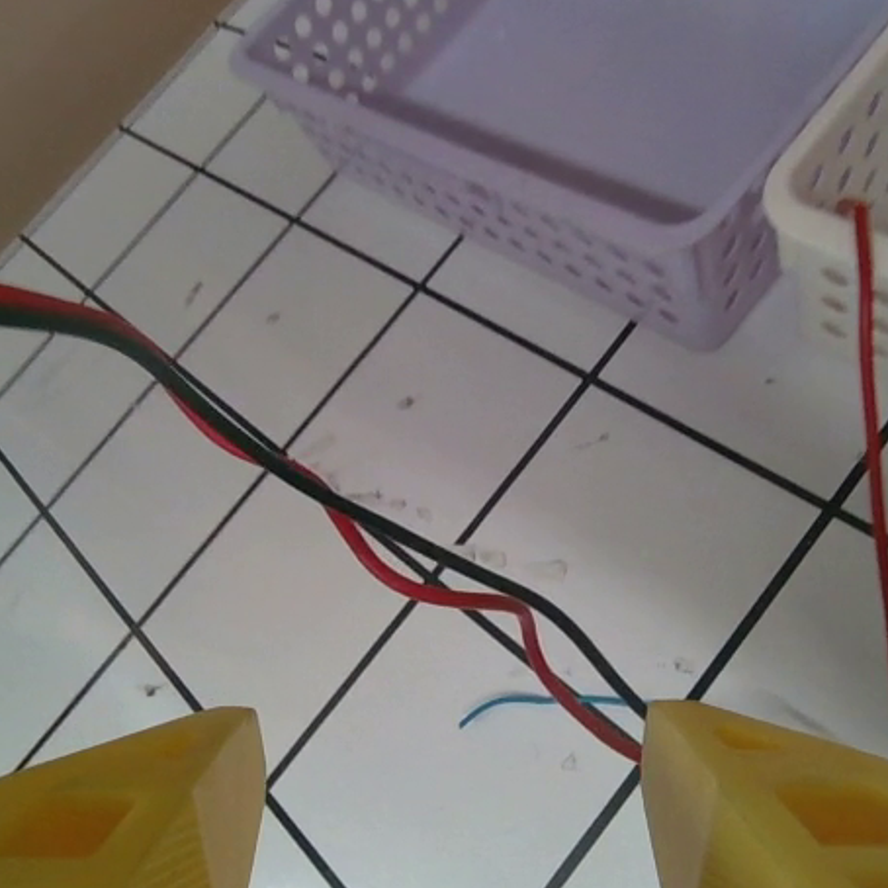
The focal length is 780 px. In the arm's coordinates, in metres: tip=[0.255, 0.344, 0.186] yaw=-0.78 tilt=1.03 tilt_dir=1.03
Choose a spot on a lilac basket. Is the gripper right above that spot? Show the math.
Lilac basket: pixel (595, 130)
Spot straight below the gripper: (661, 835)
Offset right in the picture ≈ 0.019 m (measured parallel to the ground, though from here the point appears left of the landing spot)
Offset up in the picture ≈ 0.291 m
Picture right, in the arm's axes = (cos(yaw), sin(yaw)) = (cos(-0.78), sin(-0.78)) = (0.711, -0.703)
Picture up, in the arm's axes = (-sin(yaw), cos(yaw)) = (0.703, 0.711)
Move = offset right × picture right + offset up × picture up = 0.019 × (0.711, -0.703) + 0.291 × (0.703, 0.711) = (0.218, 0.194) m
Target = tip + move = (0.255, 0.344) + (0.218, 0.194) = (0.473, 0.538) m
Length of the move = √(0.218² + 0.194²) = 0.292 m
Lined up (within 0.02 m)? 0.292 ≥ 0.02, so no
